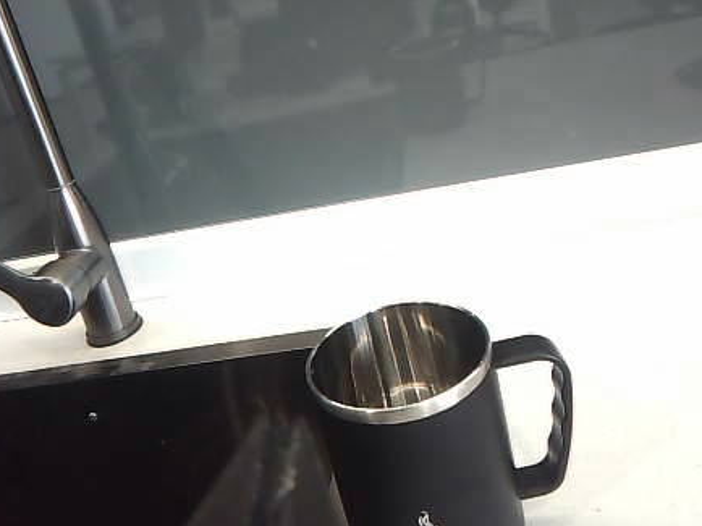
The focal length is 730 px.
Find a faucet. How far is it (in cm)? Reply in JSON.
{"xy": [81, 280], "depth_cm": 58.7}
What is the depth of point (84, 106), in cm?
66.4
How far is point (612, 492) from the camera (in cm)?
36.6
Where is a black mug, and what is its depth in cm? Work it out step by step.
Location: (401, 381)
Edge pixels: (322, 428), (570, 428)
Apparent size = 570 - 322 = 248 px
True size ≈ 11.8 cm
Depth = focal length * true size / apparent size = 730 * 11.8 / 248 = 34.7 cm
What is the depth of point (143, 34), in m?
0.636
